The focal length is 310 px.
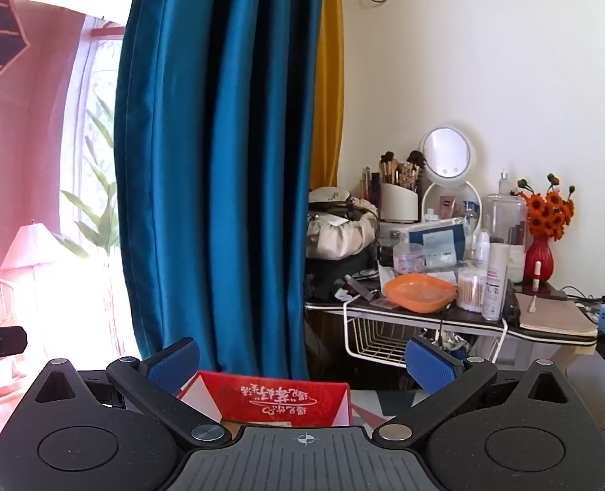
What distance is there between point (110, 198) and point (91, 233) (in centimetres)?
14.0

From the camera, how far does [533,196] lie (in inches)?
29.17

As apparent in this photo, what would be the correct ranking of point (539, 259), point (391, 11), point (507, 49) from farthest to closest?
point (391, 11), point (507, 49), point (539, 259)

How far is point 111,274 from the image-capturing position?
0.97m

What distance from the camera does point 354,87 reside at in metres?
1.11

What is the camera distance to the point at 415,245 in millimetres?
819

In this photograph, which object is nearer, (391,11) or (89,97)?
(89,97)

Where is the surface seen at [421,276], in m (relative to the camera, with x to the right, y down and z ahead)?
(0.276, 0.070, 0.707)

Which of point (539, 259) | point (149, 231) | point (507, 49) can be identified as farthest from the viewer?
point (507, 49)

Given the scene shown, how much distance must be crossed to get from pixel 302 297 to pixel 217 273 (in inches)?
7.67

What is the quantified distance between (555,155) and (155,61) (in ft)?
4.03

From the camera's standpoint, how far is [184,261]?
655mm

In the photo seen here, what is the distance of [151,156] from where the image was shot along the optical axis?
0.59 m

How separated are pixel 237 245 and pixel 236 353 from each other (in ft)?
0.94

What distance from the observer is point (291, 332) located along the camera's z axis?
0.72 metres

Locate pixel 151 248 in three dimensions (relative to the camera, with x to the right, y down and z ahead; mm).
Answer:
(-351, 2, 688)

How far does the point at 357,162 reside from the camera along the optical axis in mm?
1120

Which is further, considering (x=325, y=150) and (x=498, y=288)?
(x=325, y=150)

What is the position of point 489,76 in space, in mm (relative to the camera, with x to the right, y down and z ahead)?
(688, -641, 913)

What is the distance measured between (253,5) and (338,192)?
49.9 cm

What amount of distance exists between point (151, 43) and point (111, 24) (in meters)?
0.60

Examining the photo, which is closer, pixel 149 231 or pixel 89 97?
pixel 149 231

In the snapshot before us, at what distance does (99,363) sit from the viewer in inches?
36.28
